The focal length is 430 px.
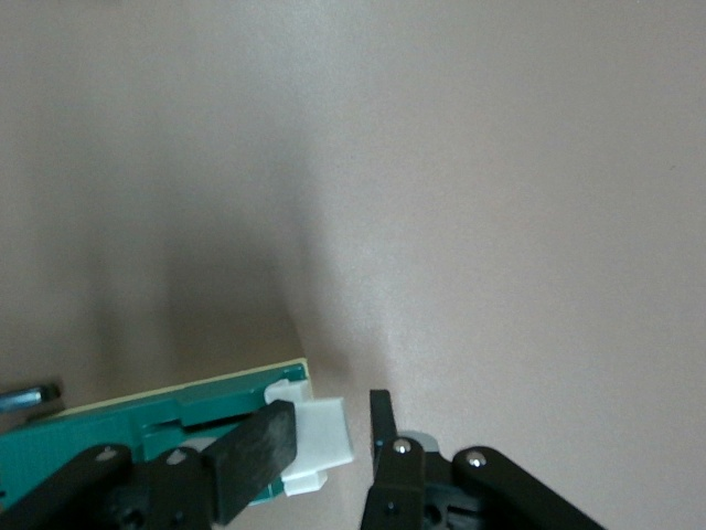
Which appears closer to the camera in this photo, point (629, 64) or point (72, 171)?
point (72, 171)

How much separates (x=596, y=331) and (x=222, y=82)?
0.763ft

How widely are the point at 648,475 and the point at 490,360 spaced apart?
10.6cm

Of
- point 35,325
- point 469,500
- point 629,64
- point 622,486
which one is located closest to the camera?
point 469,500

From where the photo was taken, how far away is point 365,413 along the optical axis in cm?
20.7

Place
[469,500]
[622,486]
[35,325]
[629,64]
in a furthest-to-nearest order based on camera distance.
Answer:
[629,64], [622,486], [35,325], [469,500]

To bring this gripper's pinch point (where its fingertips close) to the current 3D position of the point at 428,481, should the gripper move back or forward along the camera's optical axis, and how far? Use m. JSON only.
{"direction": "back", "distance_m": 0.055}

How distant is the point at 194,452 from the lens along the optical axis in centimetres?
11.7

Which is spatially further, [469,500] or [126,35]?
[126,35]

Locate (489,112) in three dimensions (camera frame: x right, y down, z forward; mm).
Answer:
(72, -83, 228)

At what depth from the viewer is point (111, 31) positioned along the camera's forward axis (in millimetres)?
207

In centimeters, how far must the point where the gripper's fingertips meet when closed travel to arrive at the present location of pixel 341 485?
6.0

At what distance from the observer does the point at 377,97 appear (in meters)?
0.22

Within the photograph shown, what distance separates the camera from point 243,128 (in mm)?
211

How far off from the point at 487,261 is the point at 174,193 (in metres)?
0.16

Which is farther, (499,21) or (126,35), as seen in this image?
(499,21)

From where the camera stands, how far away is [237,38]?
0.21 meters

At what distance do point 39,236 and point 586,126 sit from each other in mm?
284

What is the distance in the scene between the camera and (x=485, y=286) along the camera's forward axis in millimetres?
220

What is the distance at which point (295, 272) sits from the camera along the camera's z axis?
0.684 feet

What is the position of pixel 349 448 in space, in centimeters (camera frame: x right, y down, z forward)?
(-0.2, 6.2, 14.5)

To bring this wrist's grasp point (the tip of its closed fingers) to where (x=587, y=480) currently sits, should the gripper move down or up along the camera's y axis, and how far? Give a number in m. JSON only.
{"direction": "down", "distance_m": 0.051}

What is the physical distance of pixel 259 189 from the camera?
0.21 m

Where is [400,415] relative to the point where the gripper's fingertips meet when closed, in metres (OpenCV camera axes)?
(0.033, 0.013, 0.046)

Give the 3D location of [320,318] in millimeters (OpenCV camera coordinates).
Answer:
(-17, 25, 208)

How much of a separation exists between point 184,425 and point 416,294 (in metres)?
0.12

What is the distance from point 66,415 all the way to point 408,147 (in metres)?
0.20
